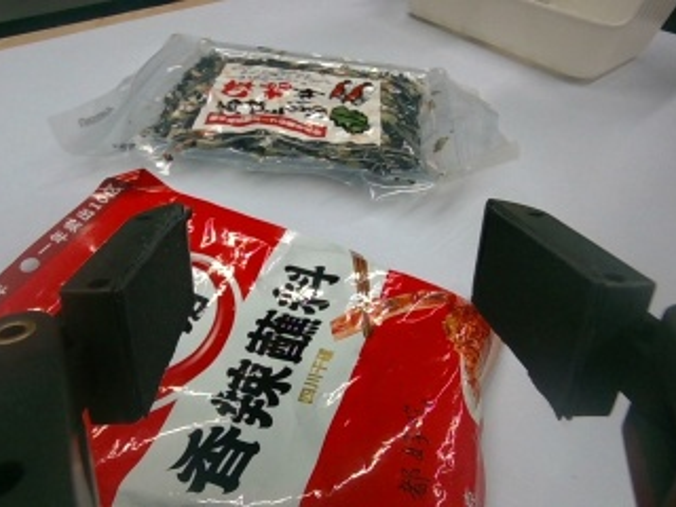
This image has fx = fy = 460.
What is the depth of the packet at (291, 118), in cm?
30.9
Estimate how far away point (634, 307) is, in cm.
7.5
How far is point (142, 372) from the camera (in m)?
0.078
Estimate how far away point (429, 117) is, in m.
0.319
